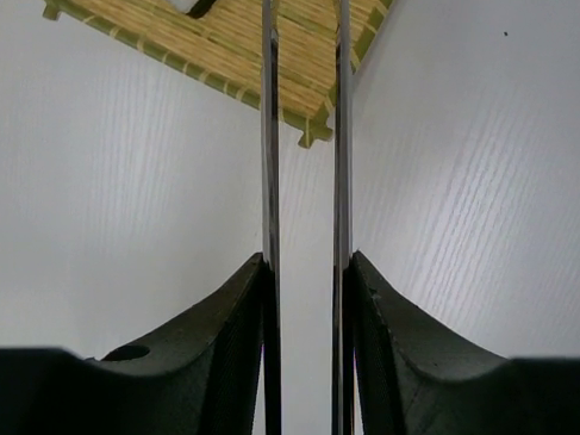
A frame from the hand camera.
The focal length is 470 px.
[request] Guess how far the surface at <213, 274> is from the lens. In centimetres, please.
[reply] Roughly 36.3 cm from the viewpoint.
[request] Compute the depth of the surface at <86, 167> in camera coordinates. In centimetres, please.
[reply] 36.9 cm or so.
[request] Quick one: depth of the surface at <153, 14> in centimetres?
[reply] Approximately 31.6 cm.
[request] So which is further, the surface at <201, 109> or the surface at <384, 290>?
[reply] The surface at <201, 109> is the more distant one.
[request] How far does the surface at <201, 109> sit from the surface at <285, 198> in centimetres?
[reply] About 8.7 cm apart.
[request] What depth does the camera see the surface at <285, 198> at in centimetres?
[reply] 33.2 cm, roughly.
